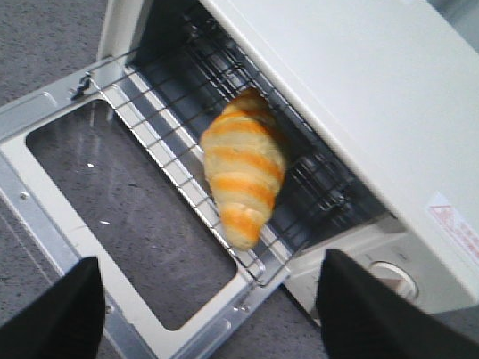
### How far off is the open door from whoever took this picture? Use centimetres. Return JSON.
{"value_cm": 41.5}

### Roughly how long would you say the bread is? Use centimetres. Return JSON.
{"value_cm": 11.1}

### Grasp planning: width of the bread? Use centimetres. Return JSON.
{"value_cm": 7.1}

